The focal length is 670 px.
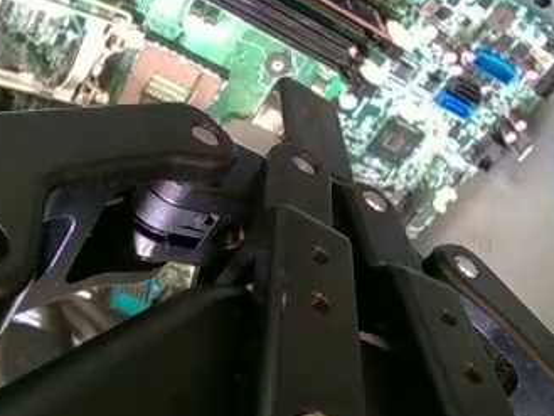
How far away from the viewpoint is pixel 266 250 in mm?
92

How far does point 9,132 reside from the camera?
0.288ft

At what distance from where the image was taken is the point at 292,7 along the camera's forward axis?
0.927 ft

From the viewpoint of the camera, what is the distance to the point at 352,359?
0.254 feet

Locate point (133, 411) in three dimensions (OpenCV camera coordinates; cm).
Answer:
(-1.4, 2.0, 6.6)

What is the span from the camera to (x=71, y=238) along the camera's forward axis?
0.095 meters

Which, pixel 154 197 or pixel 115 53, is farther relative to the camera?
pixel 115 53

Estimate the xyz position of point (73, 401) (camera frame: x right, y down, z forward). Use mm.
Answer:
(-19, 18, 64)

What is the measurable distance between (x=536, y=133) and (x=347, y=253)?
0.251 meters

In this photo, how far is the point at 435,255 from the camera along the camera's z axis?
120mm

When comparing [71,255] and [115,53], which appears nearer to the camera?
[71,255]

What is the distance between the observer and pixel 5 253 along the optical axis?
7.2cm

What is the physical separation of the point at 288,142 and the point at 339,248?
0.038 m

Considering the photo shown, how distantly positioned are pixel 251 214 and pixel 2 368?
5.5 centimetres

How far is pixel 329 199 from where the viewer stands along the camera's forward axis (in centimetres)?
11.9

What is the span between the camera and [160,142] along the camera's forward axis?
0.353 feet

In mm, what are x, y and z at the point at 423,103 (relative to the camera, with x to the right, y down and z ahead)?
(71, -51, 321)

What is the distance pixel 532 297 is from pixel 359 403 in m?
0.234

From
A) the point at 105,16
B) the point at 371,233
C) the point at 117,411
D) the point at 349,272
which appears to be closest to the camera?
the point at 117,411

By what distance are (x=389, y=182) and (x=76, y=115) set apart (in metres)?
0.263

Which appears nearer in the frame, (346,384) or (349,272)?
(346,384)

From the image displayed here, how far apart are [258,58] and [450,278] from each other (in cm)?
20.8

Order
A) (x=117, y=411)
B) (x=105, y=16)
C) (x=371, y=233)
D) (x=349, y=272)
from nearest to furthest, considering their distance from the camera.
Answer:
(x=117, y=411) < (x=349, y=272) < (x=371, y=233) < (x=105, y=16)
